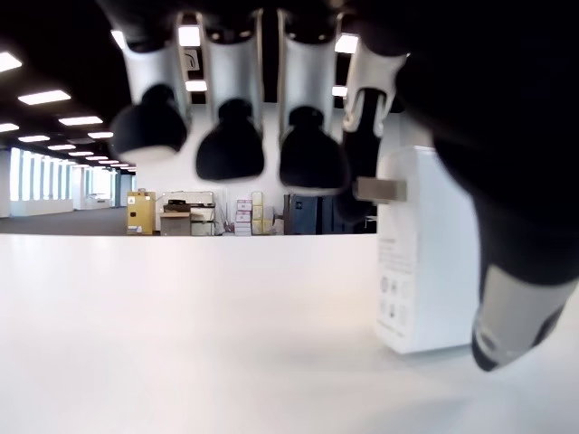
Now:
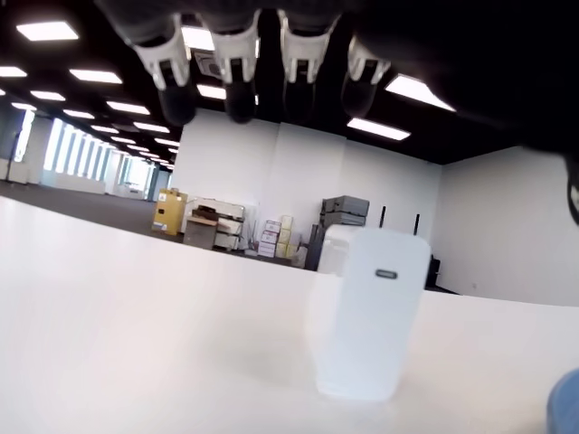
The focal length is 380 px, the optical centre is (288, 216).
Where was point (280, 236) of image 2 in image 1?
[254, 213]
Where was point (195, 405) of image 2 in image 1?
[396, 354]
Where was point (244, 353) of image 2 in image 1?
[373, 308]
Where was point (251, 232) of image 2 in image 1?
[225, 215]
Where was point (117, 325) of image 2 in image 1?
[252, 319]
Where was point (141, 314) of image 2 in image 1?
[257, 304]
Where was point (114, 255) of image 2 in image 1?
[163, 261]
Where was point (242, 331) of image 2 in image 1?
[348, 294]
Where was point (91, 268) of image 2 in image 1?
[160, 277]
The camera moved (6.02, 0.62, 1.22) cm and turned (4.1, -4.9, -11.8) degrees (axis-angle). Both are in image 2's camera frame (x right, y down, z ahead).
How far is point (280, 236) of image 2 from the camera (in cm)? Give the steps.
Same point in image 1: (254, 213)
Lens distortion: small
Corrected for the turn = (254, 213) rotated by (-4.1, 4.9, 11.8) degrees = (285, 236)
Shift in x = 285 − 280 = 5 px, too small to triangulate
Depth by eye ≈ 618.1 cm
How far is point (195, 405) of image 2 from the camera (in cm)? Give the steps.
Same point in image 1: (396, 354)
Lens distortion: too large to triangulate
Depth by eye ≈ 9.4 cm
